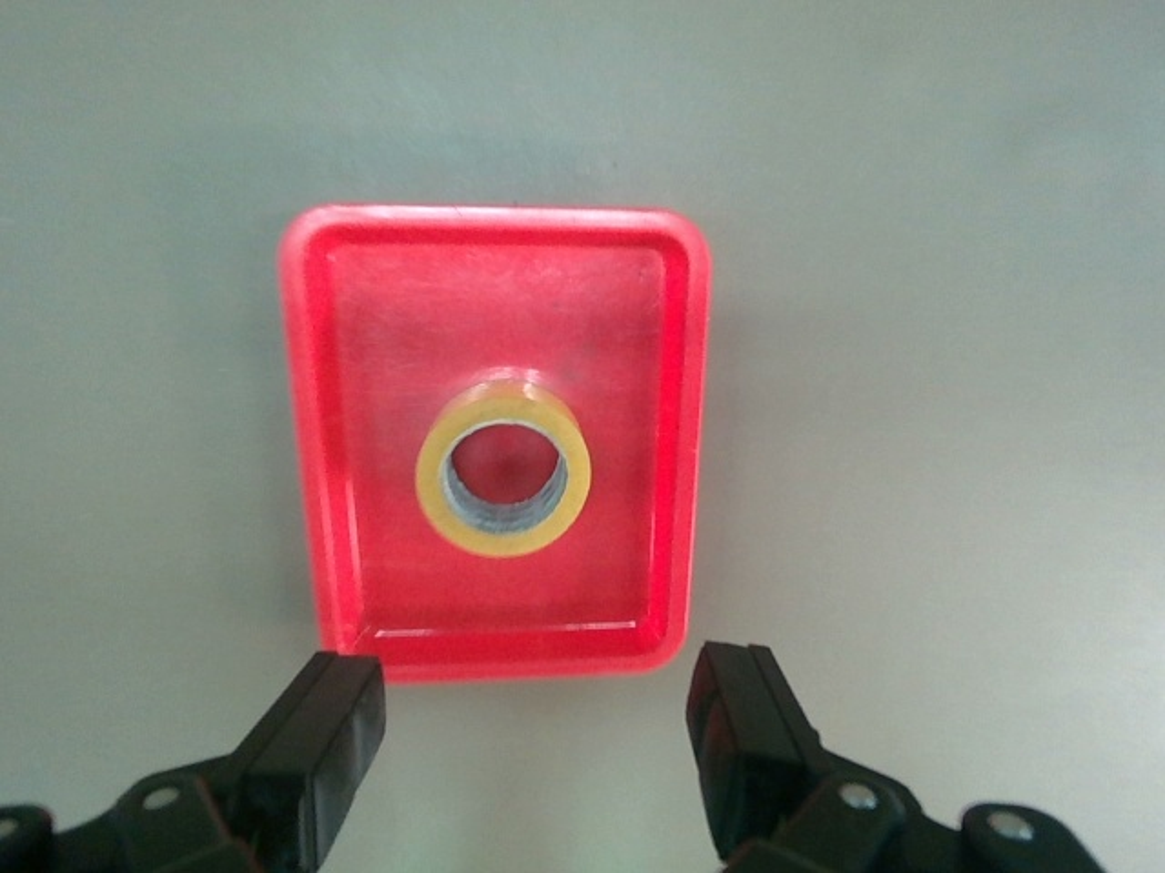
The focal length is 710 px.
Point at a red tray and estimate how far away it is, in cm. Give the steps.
Pixel: (519, 331)
Opposite edges: (495, 208), (495, 677)
Apparent span = 677 - 208 = 469 px
Real span ≈ 33.1 cm
Distance from the camera = focal length * real span / apparent span = 710 * 33.1 / 469 = 50.1 cm
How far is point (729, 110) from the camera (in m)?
0.448
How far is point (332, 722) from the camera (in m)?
0.161
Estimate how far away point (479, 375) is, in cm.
48.5
